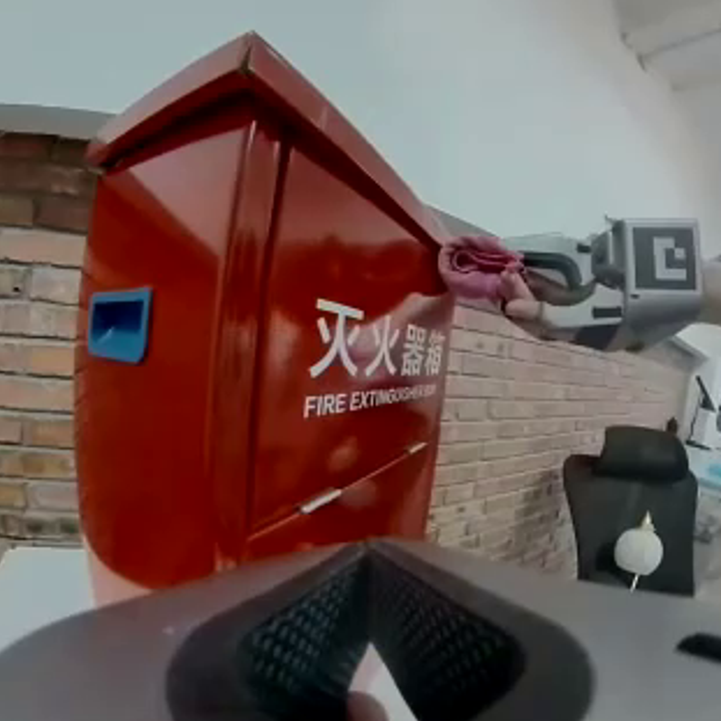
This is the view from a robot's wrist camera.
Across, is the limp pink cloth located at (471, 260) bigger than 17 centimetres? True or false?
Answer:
false
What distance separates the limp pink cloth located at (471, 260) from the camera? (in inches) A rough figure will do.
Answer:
Approximately 12 inches.
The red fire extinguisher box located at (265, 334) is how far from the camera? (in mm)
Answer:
Approximately 153 millimetres.
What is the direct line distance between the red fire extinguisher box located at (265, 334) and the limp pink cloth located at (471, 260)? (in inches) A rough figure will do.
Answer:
9 inches
